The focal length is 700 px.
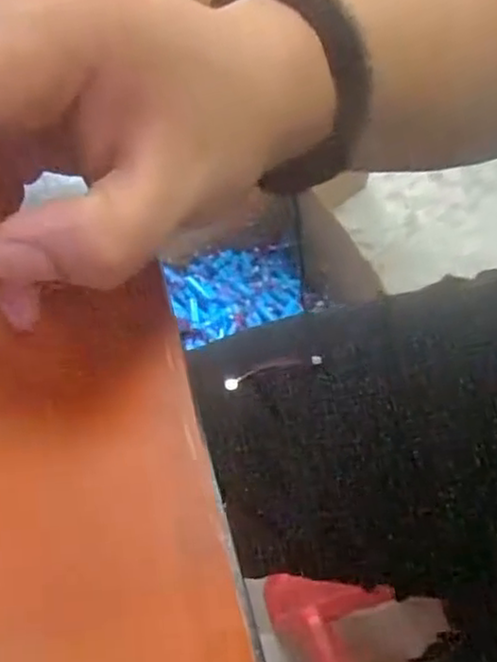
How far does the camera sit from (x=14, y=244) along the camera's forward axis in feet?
0.522

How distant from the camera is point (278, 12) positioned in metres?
0.225

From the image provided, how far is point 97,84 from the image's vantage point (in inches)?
6.28

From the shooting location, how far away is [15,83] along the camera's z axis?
0.486ft

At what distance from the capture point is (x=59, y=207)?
0.161m
